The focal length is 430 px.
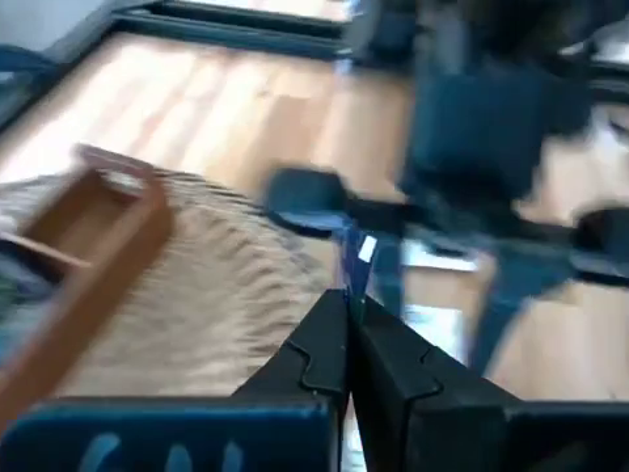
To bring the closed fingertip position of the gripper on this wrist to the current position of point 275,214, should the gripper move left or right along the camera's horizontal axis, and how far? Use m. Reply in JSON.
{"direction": "left", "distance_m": 0.028}

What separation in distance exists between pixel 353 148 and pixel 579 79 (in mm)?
309

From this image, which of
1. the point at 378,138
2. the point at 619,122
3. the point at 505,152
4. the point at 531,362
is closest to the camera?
the point at 505,152

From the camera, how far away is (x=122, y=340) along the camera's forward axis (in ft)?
0.930

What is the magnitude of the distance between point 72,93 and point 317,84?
11.03 inches

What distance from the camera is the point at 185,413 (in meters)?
0.034

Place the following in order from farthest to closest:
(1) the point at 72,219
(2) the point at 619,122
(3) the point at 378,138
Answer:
(2) the point at 619,122
(3) the point at 378,138
(1) the point at 72,219

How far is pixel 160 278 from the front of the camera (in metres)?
0.317

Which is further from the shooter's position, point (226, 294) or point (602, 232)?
point (226, 294)

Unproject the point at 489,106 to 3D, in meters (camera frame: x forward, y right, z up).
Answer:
(0.145, 0.060, 0.044)

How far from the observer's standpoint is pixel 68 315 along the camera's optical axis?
9.84 inches

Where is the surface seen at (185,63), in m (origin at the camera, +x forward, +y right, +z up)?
(0.531, -0.162, 0.216)

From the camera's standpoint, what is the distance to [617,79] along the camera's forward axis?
575mm

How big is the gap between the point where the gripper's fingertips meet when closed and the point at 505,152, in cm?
9.0

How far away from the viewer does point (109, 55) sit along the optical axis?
0.535 metres

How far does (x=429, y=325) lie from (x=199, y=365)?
0.162 m

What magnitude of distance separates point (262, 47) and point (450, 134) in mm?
482

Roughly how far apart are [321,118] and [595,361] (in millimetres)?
335

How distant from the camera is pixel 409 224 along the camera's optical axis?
0.638ft

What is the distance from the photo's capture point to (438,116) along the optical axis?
5.99 inches

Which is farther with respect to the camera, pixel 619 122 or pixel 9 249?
pixel 619 122

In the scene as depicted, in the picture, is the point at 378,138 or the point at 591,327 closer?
the point at 591,327

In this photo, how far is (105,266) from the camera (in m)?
0.269

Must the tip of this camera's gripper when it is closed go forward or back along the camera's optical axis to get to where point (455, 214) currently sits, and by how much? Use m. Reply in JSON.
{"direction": "forward", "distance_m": 0.075}

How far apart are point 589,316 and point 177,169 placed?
369 mm

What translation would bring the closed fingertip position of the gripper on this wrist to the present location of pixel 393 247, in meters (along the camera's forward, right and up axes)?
(0.075, 0.024, 0.015)

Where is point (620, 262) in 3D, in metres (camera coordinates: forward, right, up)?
(0.167, 0.122, -0.011)
